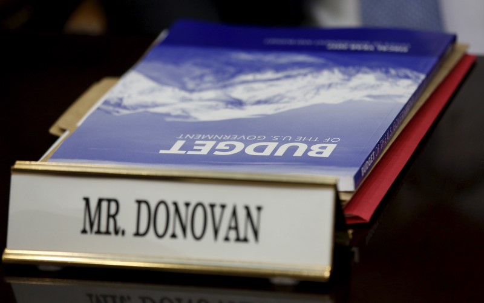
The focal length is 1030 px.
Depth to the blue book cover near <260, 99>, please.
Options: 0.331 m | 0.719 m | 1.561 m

0.719 m

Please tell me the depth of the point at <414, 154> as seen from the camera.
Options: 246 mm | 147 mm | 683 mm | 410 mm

683 mm

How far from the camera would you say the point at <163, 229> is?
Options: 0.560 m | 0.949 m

0.560 m

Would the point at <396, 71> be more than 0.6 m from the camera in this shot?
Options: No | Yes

Yes

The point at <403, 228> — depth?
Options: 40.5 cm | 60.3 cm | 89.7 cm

60.3 cm

